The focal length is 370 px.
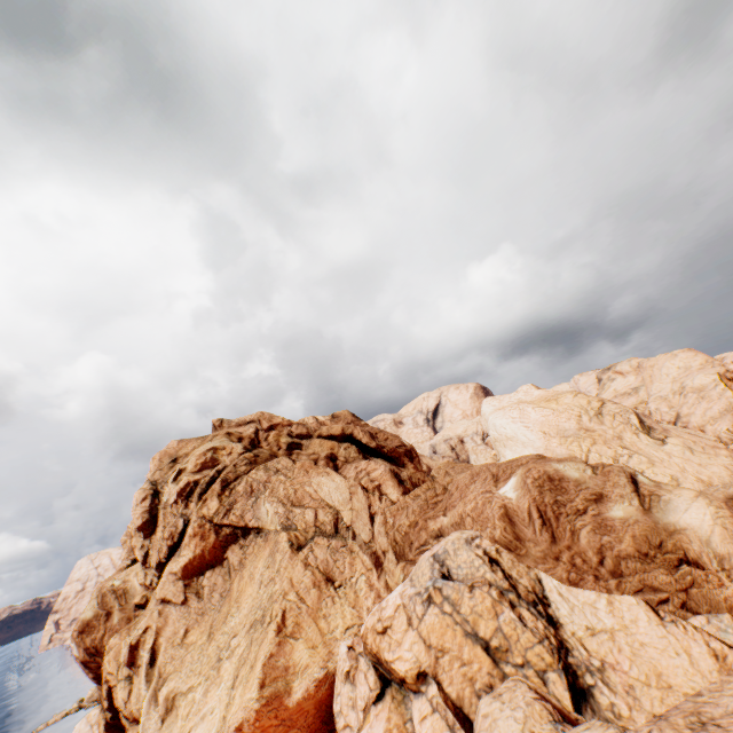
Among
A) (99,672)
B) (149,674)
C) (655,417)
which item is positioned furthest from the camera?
(655,417)

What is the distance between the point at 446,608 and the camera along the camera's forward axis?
2072cm

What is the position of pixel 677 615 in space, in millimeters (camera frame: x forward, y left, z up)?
(20438, -17340, -13891)

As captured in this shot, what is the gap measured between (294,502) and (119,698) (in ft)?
55.4

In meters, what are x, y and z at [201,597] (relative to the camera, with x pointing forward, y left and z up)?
(27.06, 12.22, -17.04)

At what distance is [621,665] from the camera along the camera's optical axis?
18.3 m

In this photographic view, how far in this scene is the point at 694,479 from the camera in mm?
26734

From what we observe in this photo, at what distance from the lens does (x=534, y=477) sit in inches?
977

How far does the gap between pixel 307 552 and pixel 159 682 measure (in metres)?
11.5

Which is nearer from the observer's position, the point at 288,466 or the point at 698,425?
the point at 288,466

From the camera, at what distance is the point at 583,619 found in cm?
2045

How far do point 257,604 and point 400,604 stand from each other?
1027 cm

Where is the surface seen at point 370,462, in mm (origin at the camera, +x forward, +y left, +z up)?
(38875, -425, -10144)

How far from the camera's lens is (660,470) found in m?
28.0

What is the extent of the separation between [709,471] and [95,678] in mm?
60292

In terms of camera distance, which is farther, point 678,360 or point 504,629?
point 678,360

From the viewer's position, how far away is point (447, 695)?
18.3 m

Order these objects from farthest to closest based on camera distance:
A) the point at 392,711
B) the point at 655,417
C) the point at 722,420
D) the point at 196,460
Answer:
the point at 655,417 → the point at 722,420 → the point at 196,460 → the point at 392,711

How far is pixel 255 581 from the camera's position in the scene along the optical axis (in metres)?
26.6

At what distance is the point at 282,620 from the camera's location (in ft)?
78.3

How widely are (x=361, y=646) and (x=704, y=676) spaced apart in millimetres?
17578

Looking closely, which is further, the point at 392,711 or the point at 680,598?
the point at 680,598

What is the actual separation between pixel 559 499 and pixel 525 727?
40.8ft
